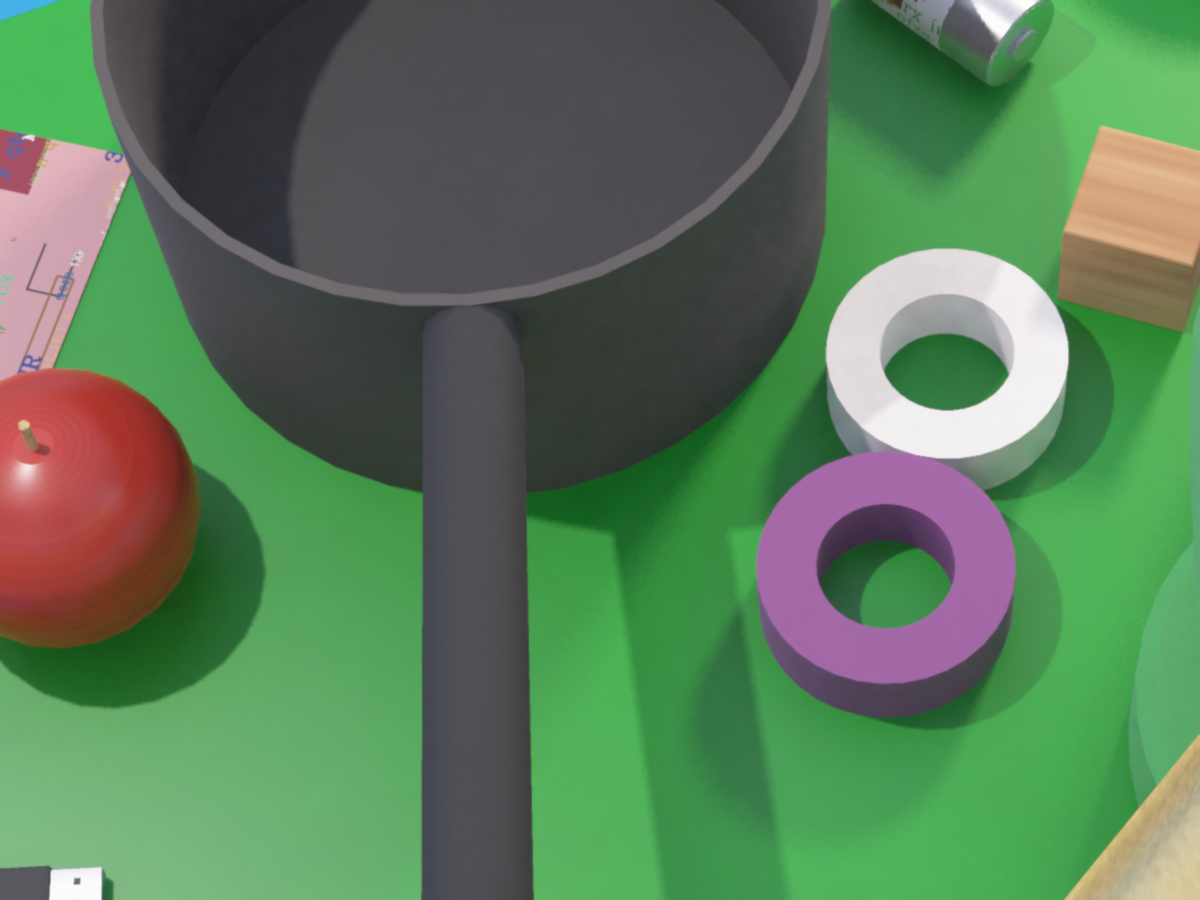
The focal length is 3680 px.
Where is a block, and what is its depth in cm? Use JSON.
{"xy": [1135, 231], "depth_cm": 87.0}
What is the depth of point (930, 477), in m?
0.857
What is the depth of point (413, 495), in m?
0.886
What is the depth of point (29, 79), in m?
0.950
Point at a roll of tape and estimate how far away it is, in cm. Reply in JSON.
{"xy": [959, 308], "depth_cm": 88.5}
